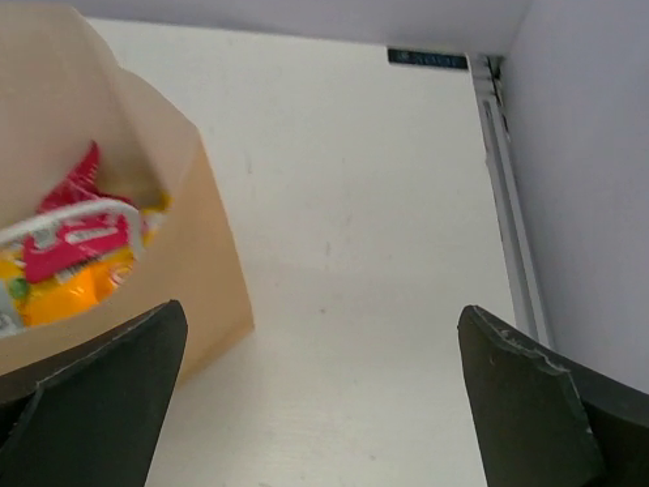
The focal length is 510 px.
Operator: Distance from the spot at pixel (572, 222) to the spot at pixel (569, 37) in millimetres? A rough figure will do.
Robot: 206 millimetres.
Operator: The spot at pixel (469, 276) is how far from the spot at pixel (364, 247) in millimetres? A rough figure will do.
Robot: 112 millimetres.
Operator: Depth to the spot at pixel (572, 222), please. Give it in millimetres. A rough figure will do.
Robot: 511 millimetres.
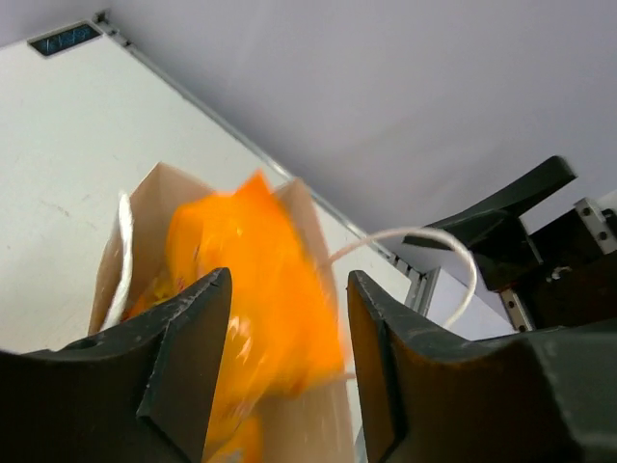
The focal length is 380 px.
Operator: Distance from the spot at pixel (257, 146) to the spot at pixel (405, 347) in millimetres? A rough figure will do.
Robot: 659 millimetres.
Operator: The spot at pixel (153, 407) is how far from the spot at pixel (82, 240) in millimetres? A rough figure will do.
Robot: 439 millimetres.
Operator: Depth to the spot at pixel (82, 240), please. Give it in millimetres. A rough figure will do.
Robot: 448 millimetres.
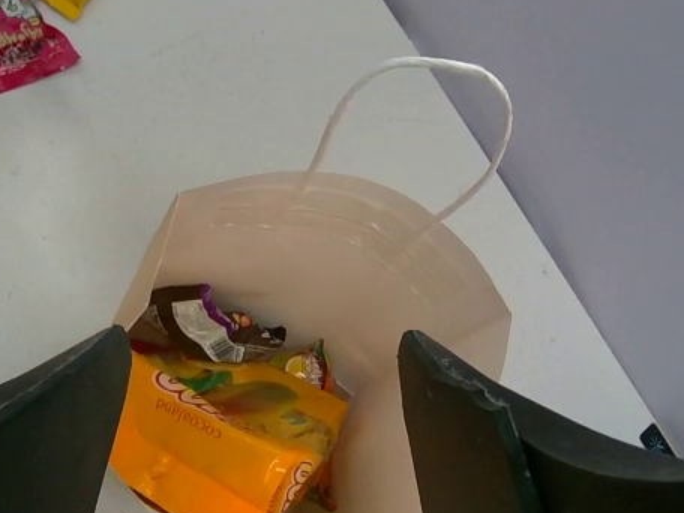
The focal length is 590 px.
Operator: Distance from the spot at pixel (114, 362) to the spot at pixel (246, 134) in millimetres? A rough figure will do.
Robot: 501 millimetres.
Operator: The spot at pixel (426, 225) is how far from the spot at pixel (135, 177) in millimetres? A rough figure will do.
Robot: 326 millimetres.
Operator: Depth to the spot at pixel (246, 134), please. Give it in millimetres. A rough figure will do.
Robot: 607 millimetres.
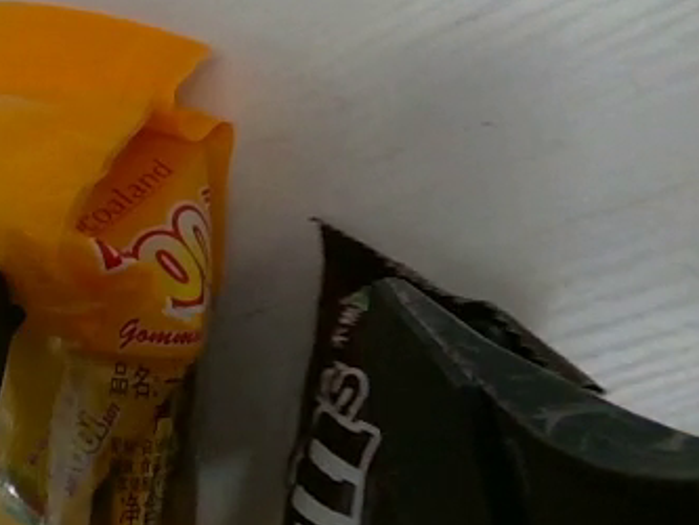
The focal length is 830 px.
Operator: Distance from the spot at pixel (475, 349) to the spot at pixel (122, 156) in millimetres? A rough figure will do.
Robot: 77 millimetres.
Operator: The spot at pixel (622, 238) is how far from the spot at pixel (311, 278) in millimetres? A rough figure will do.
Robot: 63 millimetres.
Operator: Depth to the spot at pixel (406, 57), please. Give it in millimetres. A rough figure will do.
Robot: 172 millimetres.
